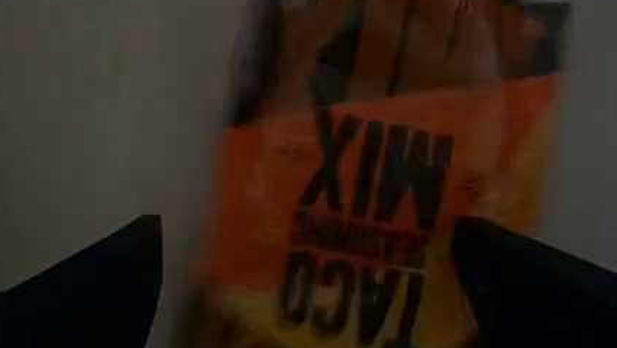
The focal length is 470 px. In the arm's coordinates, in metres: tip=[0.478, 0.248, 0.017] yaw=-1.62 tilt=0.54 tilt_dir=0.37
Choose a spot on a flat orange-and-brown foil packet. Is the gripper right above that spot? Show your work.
Flat orange-and-brown foil packet: at (385, 210)
Going straight down, the gripper lands at: (319, 231)
Error right in the picture ≈ 0.015 m
Error up in the picture ≈ 0.005 m
Picture right, in the arm's axes = (cos(yaw), sin(yaw)) = (cos(-1.62), sin(-1.62)) = (-0.049, -0.999)
Picture up, in the arm's axes = (-sin(yaw), cos(yaw)) = (0.999, -0.049)
Move = error right · picture right + error up · picture up = 0.015 · (-0.049, -0.999) + 0.005 · (0.999, -0.049) = (0.004, -0.015) m
Target = tip + move = (0.478, 0.248) + (0.004, -0.015) = (0.482, 0.233) m
Length of the move = √(0.004² + (-0.015)²) = 0.016 m
Lined up (within 0.02 m)? 0.016 < 0.02, so yes
